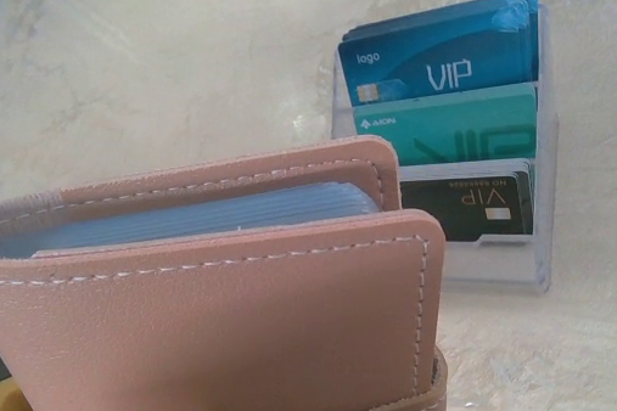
By my estimate, the card holder at (x=287, y=330) is 75 mm from the camera.
The span of the blue credit card at (x=478, y=44) along its longest direction is 91 mm.
The span of the blue credit card at (x=478, y=44) from edge to edge is 37 mm.
Along the camera's viewing axis, the teal card at (x=478, y=124) is 220 mm out.
